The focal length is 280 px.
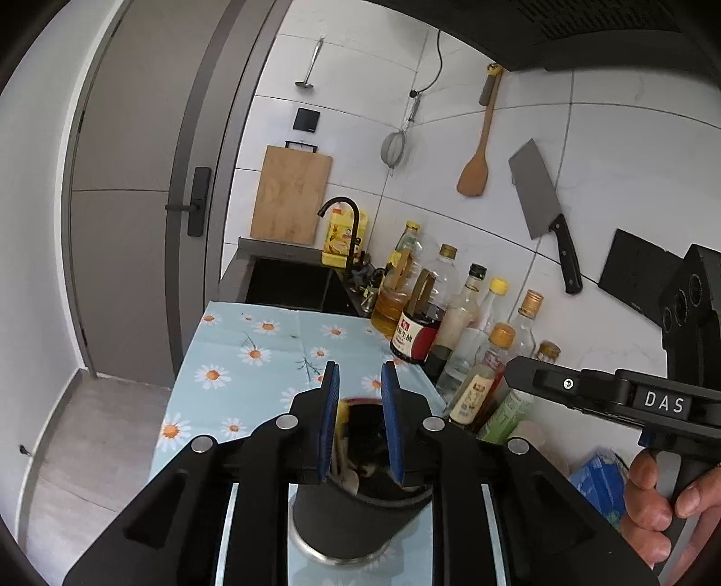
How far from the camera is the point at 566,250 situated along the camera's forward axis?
32.7 cm

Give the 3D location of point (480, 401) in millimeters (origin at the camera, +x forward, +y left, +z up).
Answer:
(378, -180, -153)

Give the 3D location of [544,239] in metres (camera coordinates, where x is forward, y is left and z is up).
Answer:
(0.385, -0.303, 0.103)

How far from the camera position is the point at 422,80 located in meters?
0.815

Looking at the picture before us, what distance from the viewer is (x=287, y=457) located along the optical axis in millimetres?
67

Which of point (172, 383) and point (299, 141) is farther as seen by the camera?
point (172, 383)

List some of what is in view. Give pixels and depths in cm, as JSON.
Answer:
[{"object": "sink", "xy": [289, 284], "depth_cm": 104.8}, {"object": "dark round utensil holder", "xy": [356, 510], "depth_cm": 13.4}, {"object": "pale blue daisy-print cloth", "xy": [253, 352], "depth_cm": 48.3}]

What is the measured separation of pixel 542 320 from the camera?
380 millimetres

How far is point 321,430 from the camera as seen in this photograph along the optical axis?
7.8 cm

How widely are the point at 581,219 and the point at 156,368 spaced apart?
173.2cm

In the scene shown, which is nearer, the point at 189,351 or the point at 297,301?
the point at 189,351

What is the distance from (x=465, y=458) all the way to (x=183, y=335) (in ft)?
4.561

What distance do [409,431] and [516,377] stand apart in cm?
8.9

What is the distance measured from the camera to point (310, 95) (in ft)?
2.716

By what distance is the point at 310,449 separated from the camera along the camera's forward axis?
72 mm

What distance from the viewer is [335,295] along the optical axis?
99.8cm

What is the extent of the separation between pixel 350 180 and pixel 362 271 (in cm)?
37.3

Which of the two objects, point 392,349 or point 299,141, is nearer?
point 392,349
